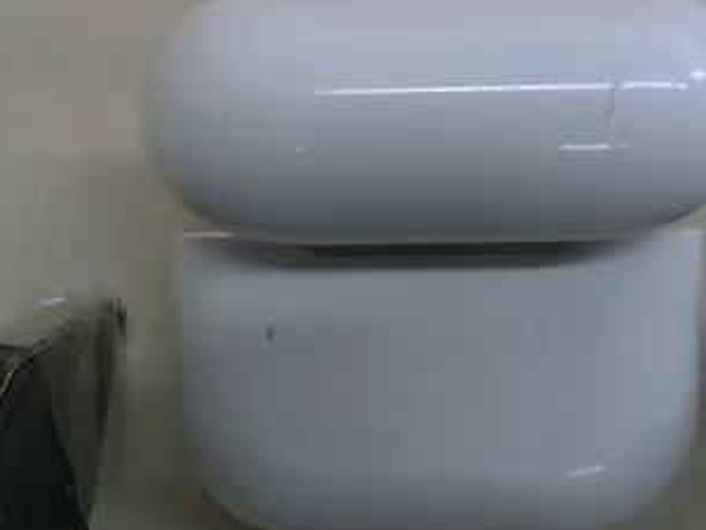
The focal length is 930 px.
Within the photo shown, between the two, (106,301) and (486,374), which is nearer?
(486,374)

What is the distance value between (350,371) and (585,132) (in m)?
0.027

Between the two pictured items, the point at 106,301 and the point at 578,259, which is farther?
the point at 106,301

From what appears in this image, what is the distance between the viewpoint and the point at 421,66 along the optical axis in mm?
70

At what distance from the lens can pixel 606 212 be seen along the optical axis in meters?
0.073

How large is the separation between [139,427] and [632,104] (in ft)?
0.196

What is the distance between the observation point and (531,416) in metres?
0.079

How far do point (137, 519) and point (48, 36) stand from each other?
5.5cm

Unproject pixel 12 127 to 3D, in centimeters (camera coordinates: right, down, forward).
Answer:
(-3.9, -1.6, 10.5)

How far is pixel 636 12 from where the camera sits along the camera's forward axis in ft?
0.237

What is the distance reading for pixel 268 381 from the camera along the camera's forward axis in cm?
7.9

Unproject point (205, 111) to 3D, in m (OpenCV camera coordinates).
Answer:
(-0.011, -0.011, 0.069)

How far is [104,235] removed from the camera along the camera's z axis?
103 mm

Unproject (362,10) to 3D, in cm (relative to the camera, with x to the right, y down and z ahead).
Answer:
(0.1, -2.0, 7.2)

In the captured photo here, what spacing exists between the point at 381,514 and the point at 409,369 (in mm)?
13

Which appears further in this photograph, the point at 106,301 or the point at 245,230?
the point at 106,301

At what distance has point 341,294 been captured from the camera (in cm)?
7.8

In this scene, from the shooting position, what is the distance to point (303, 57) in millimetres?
70

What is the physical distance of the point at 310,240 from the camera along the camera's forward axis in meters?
0.075

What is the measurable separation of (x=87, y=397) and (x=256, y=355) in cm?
1.9
